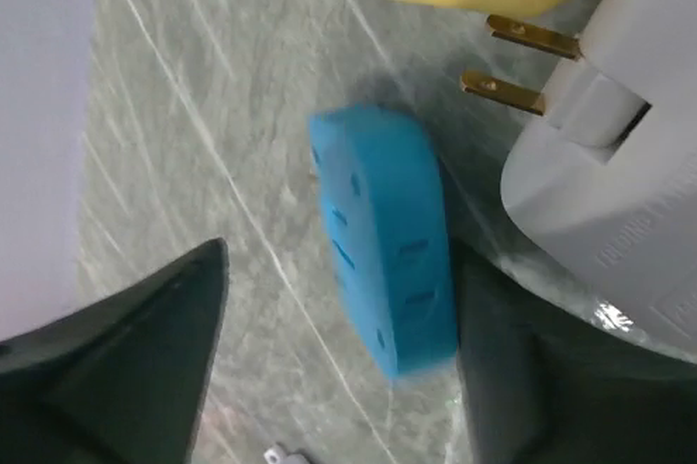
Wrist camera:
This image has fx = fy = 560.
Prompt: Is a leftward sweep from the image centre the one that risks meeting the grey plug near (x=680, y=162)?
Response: no

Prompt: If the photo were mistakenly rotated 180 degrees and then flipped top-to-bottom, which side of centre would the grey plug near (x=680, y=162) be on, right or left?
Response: left

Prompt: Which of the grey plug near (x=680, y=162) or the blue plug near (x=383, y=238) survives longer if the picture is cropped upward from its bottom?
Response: the grey plug

